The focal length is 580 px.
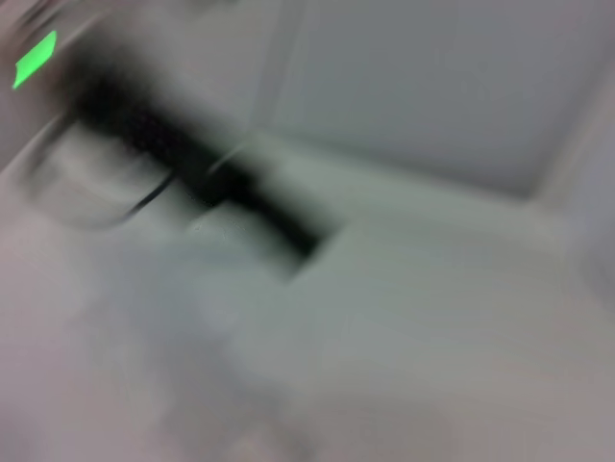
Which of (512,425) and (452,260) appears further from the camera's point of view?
(452,260)

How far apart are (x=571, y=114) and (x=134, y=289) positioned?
1.998 feet

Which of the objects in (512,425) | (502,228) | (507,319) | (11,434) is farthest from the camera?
(502,228)

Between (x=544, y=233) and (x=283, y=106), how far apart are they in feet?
1.296

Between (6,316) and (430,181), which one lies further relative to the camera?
(430,181)

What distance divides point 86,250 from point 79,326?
100mm

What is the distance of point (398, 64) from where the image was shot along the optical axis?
73.5cm

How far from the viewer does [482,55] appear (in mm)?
735

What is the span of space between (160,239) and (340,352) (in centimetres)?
22.0

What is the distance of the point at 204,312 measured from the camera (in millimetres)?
514

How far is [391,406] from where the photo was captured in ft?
1.519

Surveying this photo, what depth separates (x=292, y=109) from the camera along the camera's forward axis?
0.762 metres

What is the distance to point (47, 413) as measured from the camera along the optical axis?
0.397 metres

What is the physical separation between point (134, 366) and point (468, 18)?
1.804 ft

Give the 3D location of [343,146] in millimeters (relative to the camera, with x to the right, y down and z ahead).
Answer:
(42, -122, 830)

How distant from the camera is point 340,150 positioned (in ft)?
2.742

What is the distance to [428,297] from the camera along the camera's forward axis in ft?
1.978

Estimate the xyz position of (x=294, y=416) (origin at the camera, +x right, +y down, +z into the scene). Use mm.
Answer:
(-15, 137, 437)

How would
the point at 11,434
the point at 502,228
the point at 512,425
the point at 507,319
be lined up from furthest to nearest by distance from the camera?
the point at 502,228 → the point at 507,319 → the point at 512,425 → the point at 11,434

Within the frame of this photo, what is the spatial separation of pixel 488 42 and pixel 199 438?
0.575 metres

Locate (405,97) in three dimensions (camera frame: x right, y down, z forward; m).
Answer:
(0.119, -0.174, 0.752)

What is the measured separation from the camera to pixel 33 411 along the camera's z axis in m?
0.396
